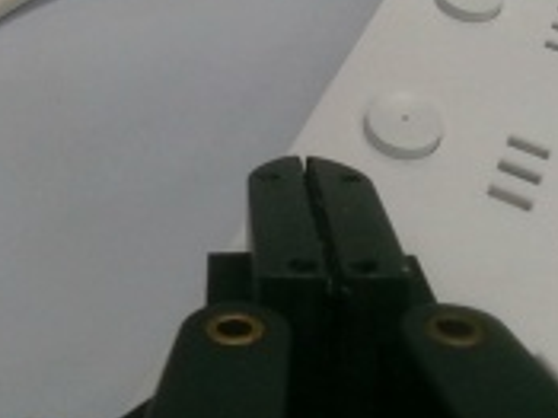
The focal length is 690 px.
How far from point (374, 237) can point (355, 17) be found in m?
0.121

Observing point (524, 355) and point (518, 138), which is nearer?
point (524, 355)

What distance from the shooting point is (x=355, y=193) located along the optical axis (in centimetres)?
9.5

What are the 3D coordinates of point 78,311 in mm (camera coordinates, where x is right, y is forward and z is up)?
(-41, 139, -21)

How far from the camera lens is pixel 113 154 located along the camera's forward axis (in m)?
0.161

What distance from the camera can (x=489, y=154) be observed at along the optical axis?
0.423ft

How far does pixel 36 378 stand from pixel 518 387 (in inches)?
3.78

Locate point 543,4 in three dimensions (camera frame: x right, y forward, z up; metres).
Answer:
(0.057, 0.153, 0.045)

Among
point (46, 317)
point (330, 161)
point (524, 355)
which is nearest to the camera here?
point (524, 355)

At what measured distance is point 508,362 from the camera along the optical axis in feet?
0.225

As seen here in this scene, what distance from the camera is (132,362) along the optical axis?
134 millimetres

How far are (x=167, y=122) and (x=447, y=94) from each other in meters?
0.068

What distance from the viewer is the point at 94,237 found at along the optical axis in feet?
0.488

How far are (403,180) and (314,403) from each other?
5.5 cm

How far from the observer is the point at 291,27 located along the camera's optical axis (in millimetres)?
189

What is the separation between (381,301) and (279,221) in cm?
1.7

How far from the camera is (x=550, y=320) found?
0.111m

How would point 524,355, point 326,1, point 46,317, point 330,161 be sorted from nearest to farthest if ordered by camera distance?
point 524,355
point 330,161
point 46,317
point 326,1

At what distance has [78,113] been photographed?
16.7 cm

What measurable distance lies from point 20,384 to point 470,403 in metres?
0.096

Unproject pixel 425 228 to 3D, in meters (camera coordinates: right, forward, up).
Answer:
(0.024, 0.119, -0.003)

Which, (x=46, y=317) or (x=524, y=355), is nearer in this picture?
(x=524, y=355)

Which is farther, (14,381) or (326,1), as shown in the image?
(326,1)
